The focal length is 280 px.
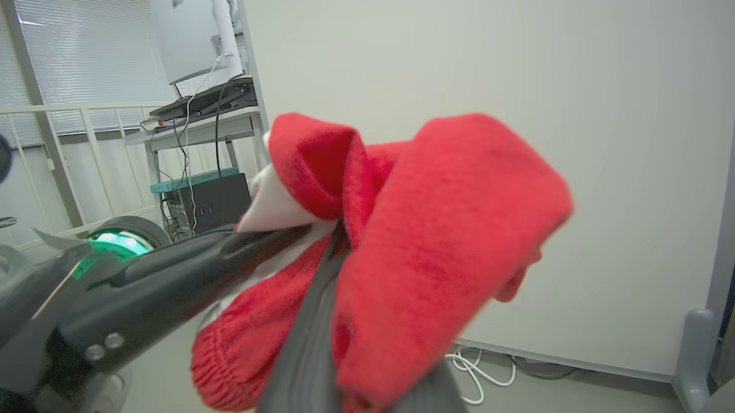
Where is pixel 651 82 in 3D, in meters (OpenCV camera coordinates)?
(0.468, -0.202, 0.433)

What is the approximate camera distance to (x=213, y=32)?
1.051 meters

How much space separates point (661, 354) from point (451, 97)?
68.6cm

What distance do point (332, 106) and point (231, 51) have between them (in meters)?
0.638

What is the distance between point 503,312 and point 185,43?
1492mm

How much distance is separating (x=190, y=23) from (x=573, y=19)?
4.255 feet

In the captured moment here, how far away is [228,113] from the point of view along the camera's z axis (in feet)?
3.343

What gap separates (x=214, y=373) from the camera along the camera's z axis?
0.089 meters

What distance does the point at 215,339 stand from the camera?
0.091 metres

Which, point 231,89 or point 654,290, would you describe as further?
point 231,89

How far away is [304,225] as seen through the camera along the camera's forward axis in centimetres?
10.8

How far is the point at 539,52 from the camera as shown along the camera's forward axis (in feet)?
1.619

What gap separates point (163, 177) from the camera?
1597 millimetres

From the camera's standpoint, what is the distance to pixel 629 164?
479 millimetres

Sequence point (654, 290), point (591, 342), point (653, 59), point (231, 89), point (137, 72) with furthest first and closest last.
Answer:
point (137, 72)
point (231, 89)
point (591, 342)
point (654, 290)
point (653, 59)

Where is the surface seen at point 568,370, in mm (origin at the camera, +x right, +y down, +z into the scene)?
(512, 419, 685)

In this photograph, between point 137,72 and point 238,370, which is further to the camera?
point 137,72

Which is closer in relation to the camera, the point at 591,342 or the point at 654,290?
the point at 654,290

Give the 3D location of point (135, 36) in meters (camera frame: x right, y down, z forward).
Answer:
(-1.580, -1.156, 1.839)

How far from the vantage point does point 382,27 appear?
607 millimetres

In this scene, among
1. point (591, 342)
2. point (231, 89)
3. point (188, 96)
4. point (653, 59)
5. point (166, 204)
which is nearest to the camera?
point (653, 59)

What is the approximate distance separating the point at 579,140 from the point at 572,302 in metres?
0.343

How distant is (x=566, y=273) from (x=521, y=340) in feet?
0.685
